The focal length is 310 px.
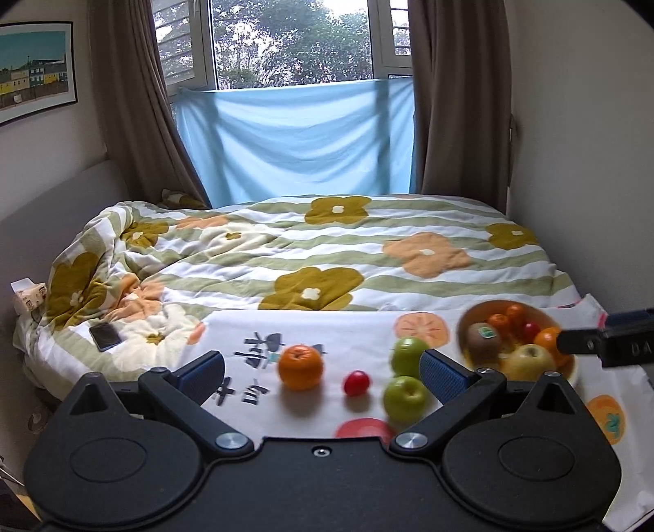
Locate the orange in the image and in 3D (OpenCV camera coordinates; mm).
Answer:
[300,366], at (-26, 97, 350)

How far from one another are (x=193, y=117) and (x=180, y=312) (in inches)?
48.15

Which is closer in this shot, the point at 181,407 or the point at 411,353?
the point at 181,407

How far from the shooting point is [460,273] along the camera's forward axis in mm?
862

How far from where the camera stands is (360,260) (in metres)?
0.944

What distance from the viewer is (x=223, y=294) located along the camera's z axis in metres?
0.889

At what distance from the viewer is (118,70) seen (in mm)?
1066

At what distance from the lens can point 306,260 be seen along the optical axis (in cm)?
98.7

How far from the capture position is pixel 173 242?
1.110 metres

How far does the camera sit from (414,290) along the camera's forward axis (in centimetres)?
80.7

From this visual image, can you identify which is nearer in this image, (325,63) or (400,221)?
(400,221)

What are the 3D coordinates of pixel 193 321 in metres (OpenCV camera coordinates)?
(-0.358, 0.104, 0.789)

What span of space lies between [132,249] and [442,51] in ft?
5.258

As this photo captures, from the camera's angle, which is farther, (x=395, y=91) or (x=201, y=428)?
(x=395, y=91)

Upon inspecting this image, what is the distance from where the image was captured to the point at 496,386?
8.3 centimetres

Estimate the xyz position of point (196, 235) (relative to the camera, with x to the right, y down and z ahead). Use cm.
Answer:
(-50.1, -19.4, 113.8)

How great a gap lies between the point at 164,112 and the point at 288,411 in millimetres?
1650

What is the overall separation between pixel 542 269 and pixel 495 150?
2.751 feet
